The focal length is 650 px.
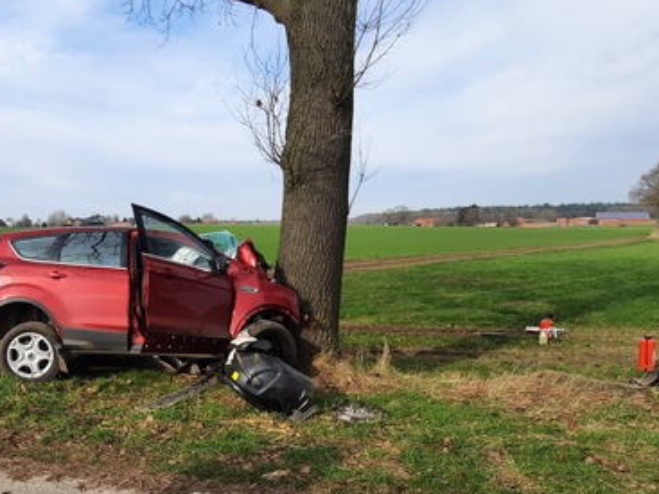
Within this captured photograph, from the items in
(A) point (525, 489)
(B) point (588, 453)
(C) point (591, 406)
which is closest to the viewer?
(A) point (525, 489)

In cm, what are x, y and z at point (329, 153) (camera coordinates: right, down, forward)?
(-5, -101, 748)

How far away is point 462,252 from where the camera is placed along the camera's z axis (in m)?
53.6

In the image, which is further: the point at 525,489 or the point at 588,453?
the point at 588,453

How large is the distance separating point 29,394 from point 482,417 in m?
4.33

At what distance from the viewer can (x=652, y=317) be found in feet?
53.5

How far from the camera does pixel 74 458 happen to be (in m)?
4.46

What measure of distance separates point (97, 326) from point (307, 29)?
3.96 metres

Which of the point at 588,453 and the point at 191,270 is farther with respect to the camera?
the point at 191,270

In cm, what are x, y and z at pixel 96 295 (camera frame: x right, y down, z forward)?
(-253, 52, 673)

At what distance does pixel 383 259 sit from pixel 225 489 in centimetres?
3894

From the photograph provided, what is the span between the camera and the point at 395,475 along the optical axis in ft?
14.8

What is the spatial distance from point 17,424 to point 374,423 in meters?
3.12

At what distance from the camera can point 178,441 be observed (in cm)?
498

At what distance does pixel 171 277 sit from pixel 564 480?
4190 millimetres

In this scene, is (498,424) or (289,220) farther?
(289,220)

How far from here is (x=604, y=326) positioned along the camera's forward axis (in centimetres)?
1472

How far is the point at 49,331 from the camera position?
21.9ft

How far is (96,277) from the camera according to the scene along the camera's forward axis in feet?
22.2

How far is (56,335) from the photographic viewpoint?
21.9 ft

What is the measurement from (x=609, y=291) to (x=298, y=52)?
18.4 meters

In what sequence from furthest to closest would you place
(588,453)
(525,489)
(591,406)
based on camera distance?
(591,406), (588,453), (525,489)

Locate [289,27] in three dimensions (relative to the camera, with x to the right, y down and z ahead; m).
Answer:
(-0.50, -2.41, 7.61)
